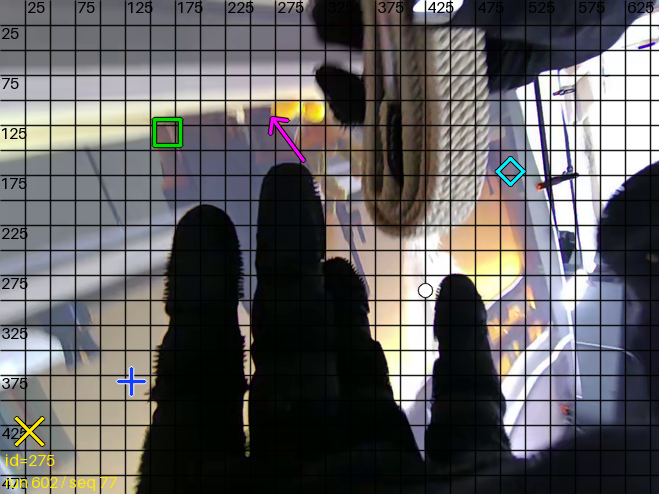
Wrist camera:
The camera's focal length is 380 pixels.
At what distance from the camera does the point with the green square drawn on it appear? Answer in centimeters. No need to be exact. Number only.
43
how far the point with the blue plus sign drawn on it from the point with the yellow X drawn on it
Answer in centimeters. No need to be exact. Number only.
8
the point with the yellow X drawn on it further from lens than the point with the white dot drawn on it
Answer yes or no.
no
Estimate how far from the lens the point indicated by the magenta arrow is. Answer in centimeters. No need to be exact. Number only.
51
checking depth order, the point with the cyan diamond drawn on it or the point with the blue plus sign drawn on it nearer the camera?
point with the blue plus sign drawn on it
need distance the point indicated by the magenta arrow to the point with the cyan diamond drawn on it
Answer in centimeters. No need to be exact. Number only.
75
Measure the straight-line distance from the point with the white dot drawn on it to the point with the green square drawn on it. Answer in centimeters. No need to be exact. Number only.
50
